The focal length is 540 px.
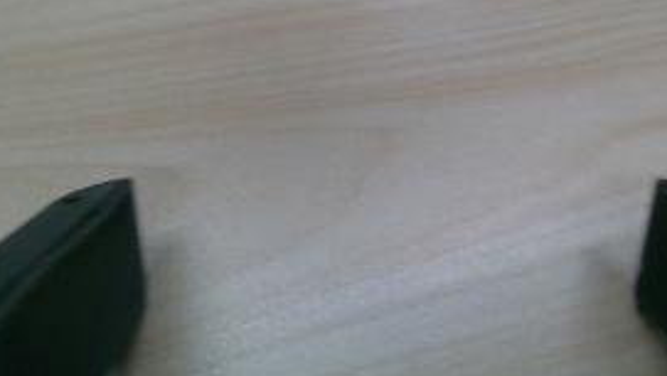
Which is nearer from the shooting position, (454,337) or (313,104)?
(454,337)

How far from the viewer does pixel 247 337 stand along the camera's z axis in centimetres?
9.7

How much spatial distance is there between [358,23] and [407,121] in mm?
30

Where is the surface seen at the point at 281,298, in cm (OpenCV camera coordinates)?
(-1.0, 2.0, 10.0)

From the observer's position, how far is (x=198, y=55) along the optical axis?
12.3 centimetres

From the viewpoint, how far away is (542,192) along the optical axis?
0.109 m

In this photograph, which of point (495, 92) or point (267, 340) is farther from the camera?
point (495, 92)

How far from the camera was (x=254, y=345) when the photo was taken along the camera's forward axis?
0.317ft

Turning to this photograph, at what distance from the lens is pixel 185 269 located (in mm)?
102

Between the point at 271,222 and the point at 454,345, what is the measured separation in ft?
0.135

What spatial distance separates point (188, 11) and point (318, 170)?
5.4cm

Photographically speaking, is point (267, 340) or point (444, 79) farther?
point (444, 79)

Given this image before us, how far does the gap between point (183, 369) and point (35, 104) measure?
6.8 cm

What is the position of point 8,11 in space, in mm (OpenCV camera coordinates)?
(-80, -44, 129)

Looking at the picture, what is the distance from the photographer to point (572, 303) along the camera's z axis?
99 mm

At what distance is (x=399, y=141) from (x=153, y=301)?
58mm

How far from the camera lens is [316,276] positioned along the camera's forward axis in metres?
0.102

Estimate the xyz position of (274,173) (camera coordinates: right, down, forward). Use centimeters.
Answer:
(-1.2, -0.3, 11.1)

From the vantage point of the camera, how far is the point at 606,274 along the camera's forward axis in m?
0.102

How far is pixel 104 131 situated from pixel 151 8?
0.035 meters

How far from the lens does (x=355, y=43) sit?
12.5 centimetres
